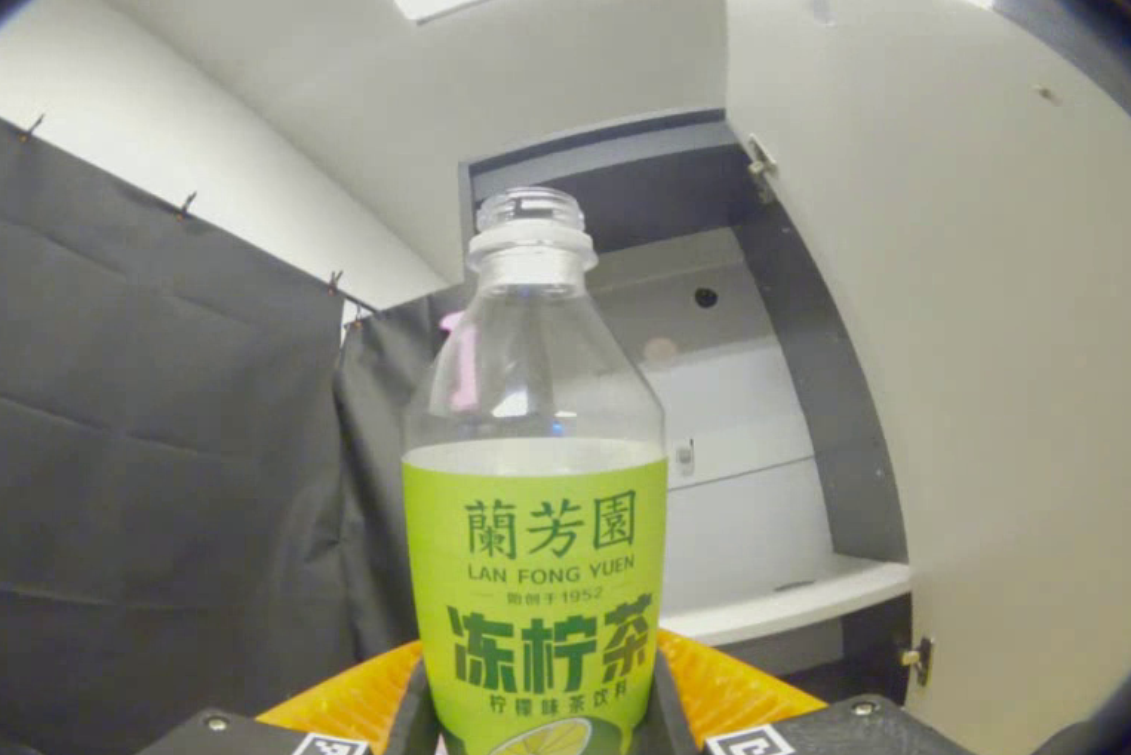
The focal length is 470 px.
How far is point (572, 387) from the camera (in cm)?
9.5
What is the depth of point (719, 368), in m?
0.70
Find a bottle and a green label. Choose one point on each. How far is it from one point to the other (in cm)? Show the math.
Bottle: pixel (532, 419), depth ≈ 9.0 cm
Green label: pixel (532, 545), depth ≈ 8.3 cm
Difference in the image plane ≈ 2.6 cm
Depth difference = 9.0 − 8.3 = 0.7 cm
Straight-line distance = √(difference in the image plane² + depth difference²) = √(2.6² + 0.7²) = 2.7 cm
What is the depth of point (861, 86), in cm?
21.8
